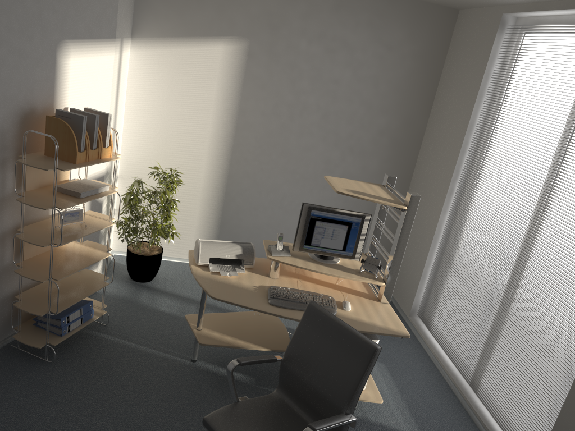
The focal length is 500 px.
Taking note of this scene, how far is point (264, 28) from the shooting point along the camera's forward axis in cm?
462

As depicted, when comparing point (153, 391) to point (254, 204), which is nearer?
point (153, 391)

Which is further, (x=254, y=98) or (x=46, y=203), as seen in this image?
(x=254, y=98)

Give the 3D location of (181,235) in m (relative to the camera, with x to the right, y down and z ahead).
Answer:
(-1.10, 0.21, 5.20)

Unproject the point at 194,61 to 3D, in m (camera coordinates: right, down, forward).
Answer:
(-0.87, -1.43, 4.63)

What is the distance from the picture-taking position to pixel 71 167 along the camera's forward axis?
10.1 ft

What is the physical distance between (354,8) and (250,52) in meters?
1.05

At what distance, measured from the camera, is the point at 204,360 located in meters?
3.77

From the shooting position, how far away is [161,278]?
4.85 meters

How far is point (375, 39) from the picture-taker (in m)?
4.80

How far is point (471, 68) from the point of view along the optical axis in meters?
4.46

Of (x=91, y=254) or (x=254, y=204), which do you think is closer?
(x=91, y=254)

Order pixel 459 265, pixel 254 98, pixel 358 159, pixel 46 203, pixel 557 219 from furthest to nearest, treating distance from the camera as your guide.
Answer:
pixel 358 159 > pixel 254 98 > pixel 459 265 > pixel 557 219 > pixel 46 203

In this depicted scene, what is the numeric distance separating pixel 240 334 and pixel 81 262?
125cm

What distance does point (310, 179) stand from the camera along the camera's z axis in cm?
520

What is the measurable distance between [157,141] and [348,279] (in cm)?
244

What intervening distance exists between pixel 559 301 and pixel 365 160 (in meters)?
2.49

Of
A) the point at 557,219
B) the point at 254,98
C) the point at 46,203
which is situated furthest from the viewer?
the point at 254,98

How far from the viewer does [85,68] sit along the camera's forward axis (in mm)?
3527

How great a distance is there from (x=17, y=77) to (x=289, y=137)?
2593 millimetres

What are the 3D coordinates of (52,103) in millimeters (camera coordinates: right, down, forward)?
(-1568, -748, 3323)

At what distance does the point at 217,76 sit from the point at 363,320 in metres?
2.71

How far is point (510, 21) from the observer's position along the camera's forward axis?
13.5 feet
